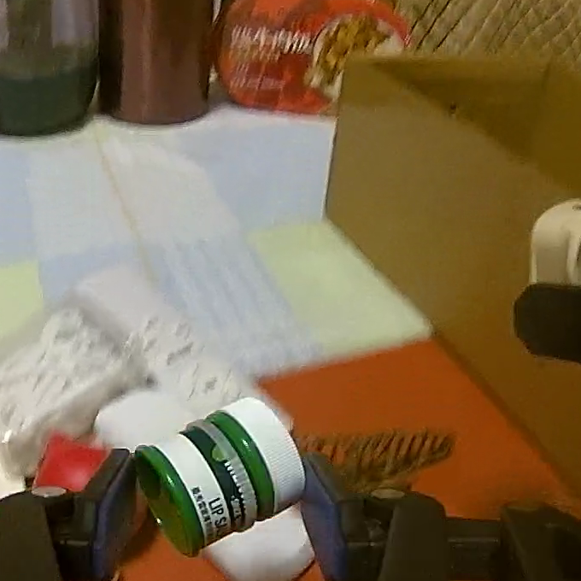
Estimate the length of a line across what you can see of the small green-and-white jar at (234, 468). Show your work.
True span ~ 3.4 cm
Opposite edges: (151, 509), (293, 440)
Span in the image = sqrt((293 - 151)**2 + (509 - 440)**2) = 158 px
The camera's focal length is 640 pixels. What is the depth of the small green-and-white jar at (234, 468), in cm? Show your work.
Depth = focal length * true span / span in the image = 640 * 3.4 / 158 = 13.8 cm
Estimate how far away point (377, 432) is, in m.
0.308
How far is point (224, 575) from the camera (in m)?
0.241
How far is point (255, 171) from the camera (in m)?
0.516
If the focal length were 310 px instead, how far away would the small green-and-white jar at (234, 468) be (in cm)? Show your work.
Depth = focal length * true span / span in the image = 310 * 3.4 / 158 = 6.7 cm
